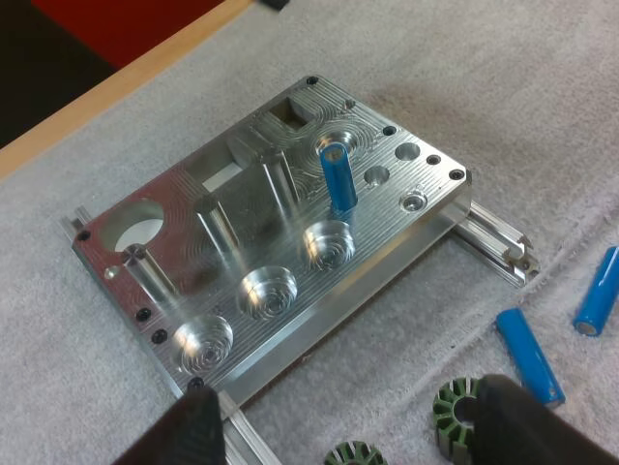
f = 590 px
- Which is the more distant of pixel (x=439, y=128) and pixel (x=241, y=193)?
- Pixel (x=439, y=128)
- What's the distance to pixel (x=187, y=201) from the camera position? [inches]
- 17.5 inches
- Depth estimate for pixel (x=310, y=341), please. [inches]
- 15.4 inches
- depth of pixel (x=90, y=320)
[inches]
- 18.4 inches
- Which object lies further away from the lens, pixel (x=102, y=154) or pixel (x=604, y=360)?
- Pixel (x=102, y=154)
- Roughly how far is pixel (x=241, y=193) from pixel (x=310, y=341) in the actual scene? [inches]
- 4.9 inches
